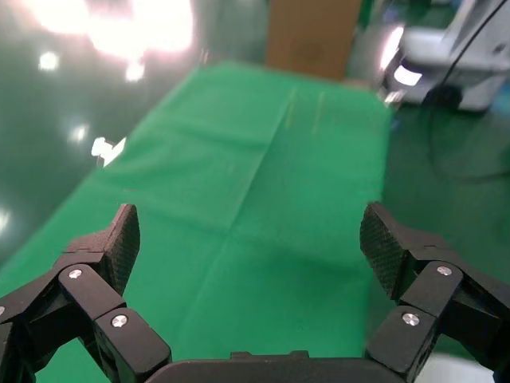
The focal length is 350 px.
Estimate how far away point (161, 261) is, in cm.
60.7
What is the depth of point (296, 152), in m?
0.832
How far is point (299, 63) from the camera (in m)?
1.827
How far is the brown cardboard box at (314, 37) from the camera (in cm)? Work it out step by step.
Actual size ≈ 41.0 cm
Edge pixels: (268, 35), (352, 40)
Apparent size = √((352 − 268)² + (40 − 35)²) = 84 px
Depth = focal length × actual size / apparent size = 350 × 41.0 / 84 = 170.8 cm
